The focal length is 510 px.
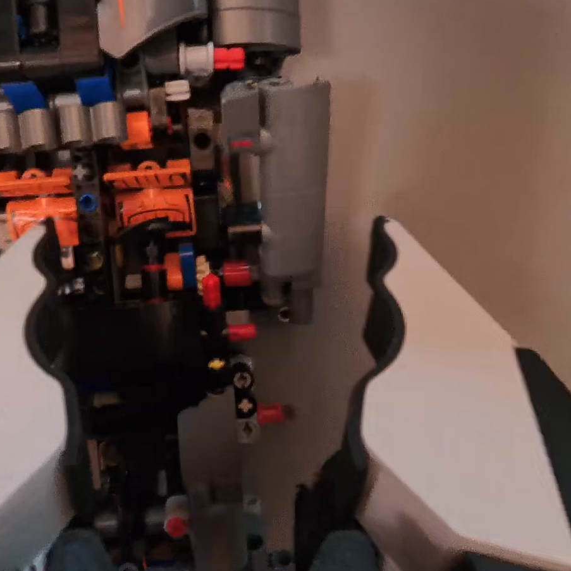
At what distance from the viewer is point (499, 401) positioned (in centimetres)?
8.3

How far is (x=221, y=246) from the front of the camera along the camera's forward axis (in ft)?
0.477

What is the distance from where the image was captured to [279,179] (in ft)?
0.401

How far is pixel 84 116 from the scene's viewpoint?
0.108 metres

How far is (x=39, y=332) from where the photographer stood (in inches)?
3.55

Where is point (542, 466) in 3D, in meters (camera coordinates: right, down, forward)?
(0.033, 0.024, 0.074)

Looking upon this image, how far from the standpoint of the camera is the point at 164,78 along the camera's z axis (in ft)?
0.390

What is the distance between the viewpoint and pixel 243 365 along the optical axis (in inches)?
5.80

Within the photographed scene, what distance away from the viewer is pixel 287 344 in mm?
184

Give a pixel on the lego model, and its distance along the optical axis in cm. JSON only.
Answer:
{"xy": [69, 5], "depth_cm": 9.9}

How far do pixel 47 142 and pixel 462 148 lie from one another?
13.8 cm

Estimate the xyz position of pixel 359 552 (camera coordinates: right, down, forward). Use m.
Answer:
(0.008, 0.030, 0.061)
